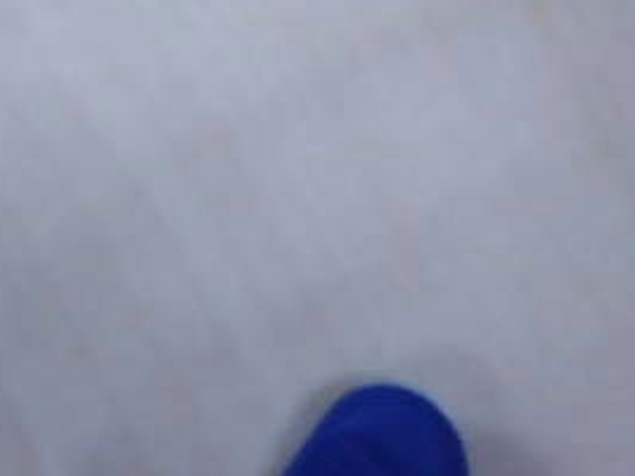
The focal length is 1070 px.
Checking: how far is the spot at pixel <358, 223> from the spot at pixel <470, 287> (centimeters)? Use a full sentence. A string stretched from the spot at pixel <358, 223> to the spot at pixel <470, 287> would measure 1.3 cm.
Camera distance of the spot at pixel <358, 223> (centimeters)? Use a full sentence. In camera coordinates, the spot at pixel <358, 223> has a depth of 11.0 cm.
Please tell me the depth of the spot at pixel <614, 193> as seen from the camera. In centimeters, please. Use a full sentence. Measured from the camera, the spot at pixel <614, 193> is 10.8 cm away.
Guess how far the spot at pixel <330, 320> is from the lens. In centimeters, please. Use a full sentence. From the viewpoint of this photo, the spot at pixel <330, 320> is 10.9 cm away.
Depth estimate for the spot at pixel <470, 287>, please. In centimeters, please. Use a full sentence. The distance from the camera to the spot at pixel <470, 287> is 10.8 cm.
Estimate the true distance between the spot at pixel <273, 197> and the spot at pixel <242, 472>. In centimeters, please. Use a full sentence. The straight-line distance between the spot at pixel <273, 197> and the spot at pixel <242, 472> is 2.7 cm.
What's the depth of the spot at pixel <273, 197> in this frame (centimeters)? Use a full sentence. The range from the camera to the spot at pixel <273, 197> is 11.2 cm.
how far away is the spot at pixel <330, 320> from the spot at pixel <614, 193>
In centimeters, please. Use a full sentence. The distance from the spot at pixel <614, 193> to the spot at pixel <330, 320> is 3.1 cm.
